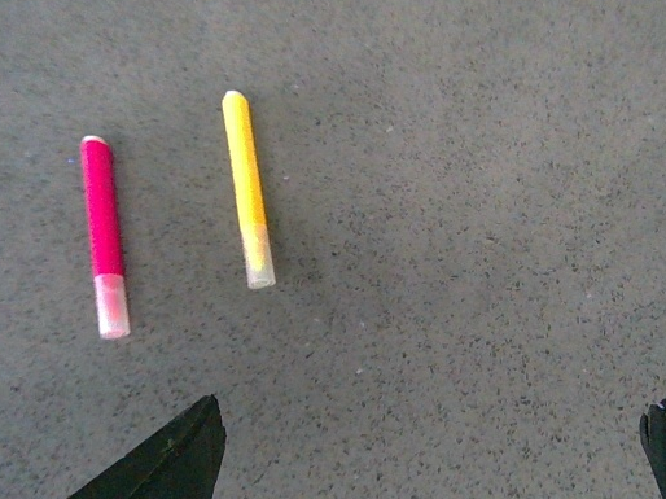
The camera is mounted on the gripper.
### If the yellow marker seen at (236, 109) and the pink pen seen at (95, 154) got mixed up and traded places, where would the yellow marker seen at (236, 109) sit relative to the pink pen seen at (95, 154) afterward, left or right?
A. left
B. right
A.

### To find the pink pen seen at (95, 154) in a copy of this photo rotated 180 degrees, should you look on the left or right?
A. left
B. right
B.

